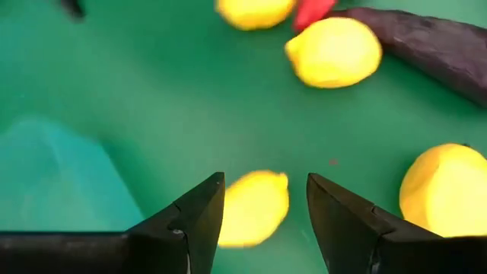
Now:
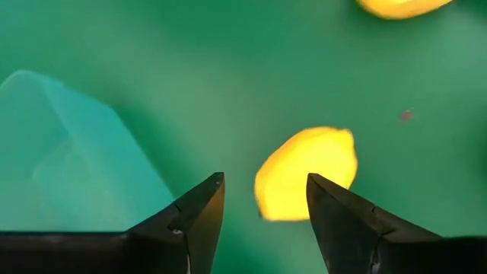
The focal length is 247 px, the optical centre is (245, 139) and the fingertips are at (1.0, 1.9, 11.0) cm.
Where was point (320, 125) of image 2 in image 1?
[264, 169]
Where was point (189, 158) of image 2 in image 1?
[161, 186]
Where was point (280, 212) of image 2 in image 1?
[231, 237]
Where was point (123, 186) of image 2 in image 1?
[104, 208]
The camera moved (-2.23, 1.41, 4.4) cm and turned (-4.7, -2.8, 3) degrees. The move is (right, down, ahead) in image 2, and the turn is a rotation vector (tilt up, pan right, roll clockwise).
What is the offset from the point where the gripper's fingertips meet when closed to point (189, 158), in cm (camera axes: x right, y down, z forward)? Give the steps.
Same point in image 1: (161, 186)
Lens distortion: small, but the shift is too small to rely on once the turn is undone
Depth by eye ~ 19.4 cm
Right of the camera = (x - centre x) * depth / focal length = (189 - 245) * 19.4 / 247 = -4.4 cm
Down from the camera = (y - centre y) * depth / focal length = (158 - 139) * 19.4 / 247 = 1.5 cm
Offset = (right, down, depth) - fingertips = (-4.4, 1.5, 19.4) - (1.0, 1.9, 11.0) = (-5.4, -0.4, 8.4) cm
Between the fingers? no
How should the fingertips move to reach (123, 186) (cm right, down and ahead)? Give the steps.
Same point in image 1: (104, 208)
Lens distortion: small
Without the rotation = (104, 208) rotated by (4.7, 2.8, -3) degrees = (125, 192)
Disparity in y = 192 - 186 = 6 px, too small to triangulate
Depth by eye ~ 16.7 cm
Right of the camera = (x - centre x) * depth / focal length = (123 - 245) * 16.7 / 247 = -8.2 cm
Down from the camera = (y - centre y) * depth / focal length = (186 - 139) * 16.7 / 247 = 3.2 cm
Offset = (right, down, depth) - fingertips = (-8.2, 3.2, 16.7) - (1.0, 1.9, 11.0) = (-9.2, 1.3, 5.7) cm
Between the fingers? no
